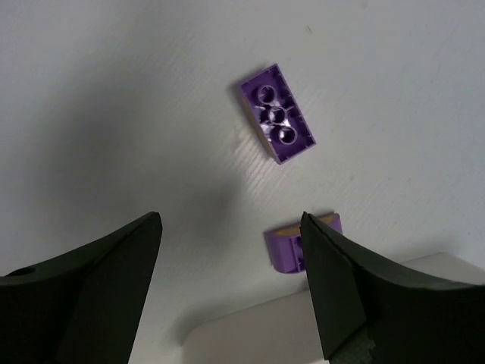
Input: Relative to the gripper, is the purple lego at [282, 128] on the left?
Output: no
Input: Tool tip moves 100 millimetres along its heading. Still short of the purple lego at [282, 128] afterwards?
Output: no
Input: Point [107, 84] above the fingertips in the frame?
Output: yes
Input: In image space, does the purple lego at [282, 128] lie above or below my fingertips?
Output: above
